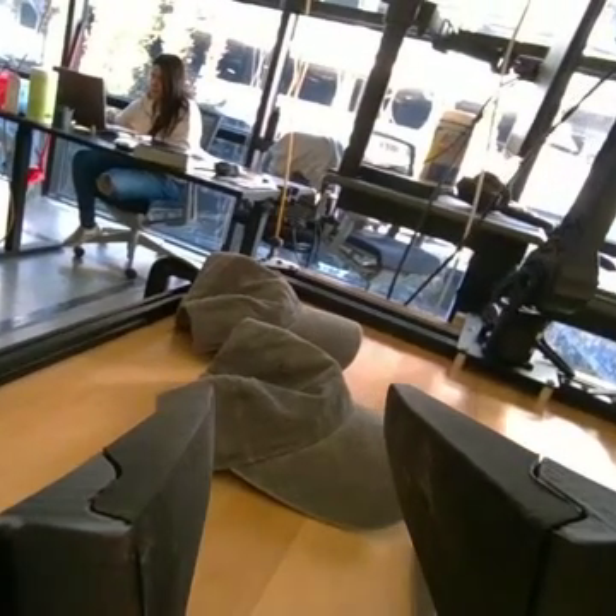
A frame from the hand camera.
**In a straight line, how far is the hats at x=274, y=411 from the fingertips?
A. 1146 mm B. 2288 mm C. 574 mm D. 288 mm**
D.

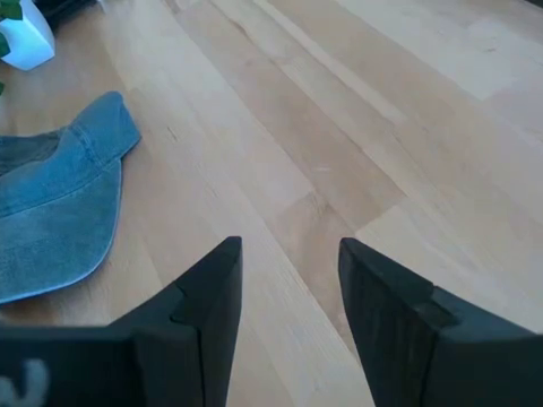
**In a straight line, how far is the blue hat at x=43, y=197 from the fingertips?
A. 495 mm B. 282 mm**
B.

